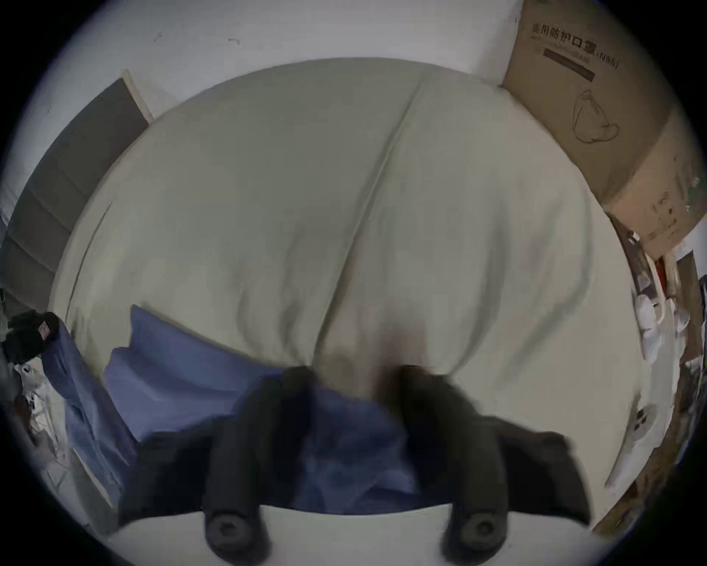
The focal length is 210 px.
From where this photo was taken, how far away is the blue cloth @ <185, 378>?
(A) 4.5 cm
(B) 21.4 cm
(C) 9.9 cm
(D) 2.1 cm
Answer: C
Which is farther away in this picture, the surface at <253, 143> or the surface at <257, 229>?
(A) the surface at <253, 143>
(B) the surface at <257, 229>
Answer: A
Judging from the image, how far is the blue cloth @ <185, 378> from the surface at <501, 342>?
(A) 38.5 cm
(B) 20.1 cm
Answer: B
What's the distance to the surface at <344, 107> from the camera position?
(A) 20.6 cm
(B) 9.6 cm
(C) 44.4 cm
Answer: A
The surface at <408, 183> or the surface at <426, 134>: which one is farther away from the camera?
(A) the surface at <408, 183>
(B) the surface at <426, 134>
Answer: B
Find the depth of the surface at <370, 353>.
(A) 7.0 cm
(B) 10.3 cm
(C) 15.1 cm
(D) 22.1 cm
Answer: B
